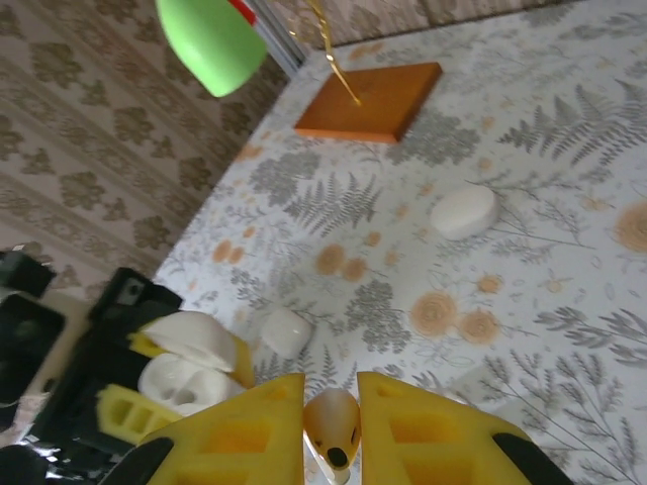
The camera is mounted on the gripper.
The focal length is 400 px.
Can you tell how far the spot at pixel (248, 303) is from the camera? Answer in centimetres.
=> 50.0 cm
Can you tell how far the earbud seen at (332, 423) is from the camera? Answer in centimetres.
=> 8.5 cm
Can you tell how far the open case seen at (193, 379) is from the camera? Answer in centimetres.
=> 16.6 cm
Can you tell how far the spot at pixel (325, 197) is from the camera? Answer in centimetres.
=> 52.0 cm
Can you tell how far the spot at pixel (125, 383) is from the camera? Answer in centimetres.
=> 19.5 cm
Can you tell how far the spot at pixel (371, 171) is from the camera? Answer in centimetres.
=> 49.3 cm
